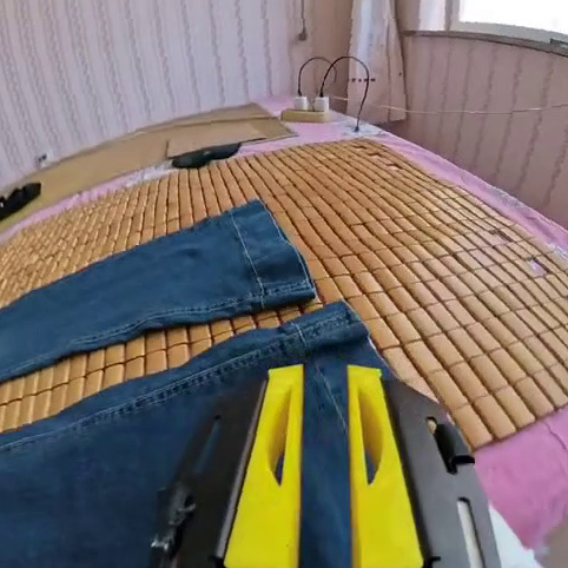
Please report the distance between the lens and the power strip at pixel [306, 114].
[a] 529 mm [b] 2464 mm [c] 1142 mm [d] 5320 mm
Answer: c
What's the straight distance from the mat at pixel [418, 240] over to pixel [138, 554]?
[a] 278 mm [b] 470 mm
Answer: b
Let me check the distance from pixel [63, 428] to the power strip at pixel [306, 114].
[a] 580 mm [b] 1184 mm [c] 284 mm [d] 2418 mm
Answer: b
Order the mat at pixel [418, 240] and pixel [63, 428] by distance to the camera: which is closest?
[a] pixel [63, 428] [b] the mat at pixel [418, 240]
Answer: a
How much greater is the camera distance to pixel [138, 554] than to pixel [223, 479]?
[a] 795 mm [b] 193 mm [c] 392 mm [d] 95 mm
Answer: d
